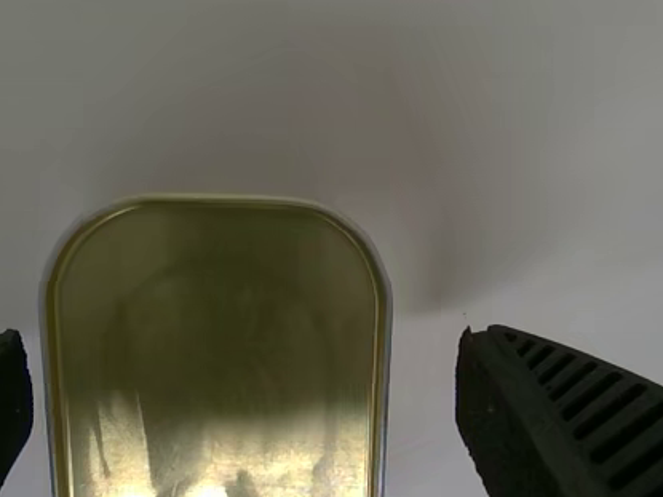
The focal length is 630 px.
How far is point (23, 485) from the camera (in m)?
0.154
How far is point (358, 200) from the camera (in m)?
0.146
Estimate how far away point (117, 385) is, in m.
0.103
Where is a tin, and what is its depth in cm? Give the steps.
Pixel: (216, 387)
Endpoints: (50, 443), (384, 443)
Size in pixels = 384 − 50 = 334 px
True size ≈ 5.6 cm
Depth = focal length × true size ÷ size in pixels = 630 × 5.6 ÷ 334 = 10.6 cm
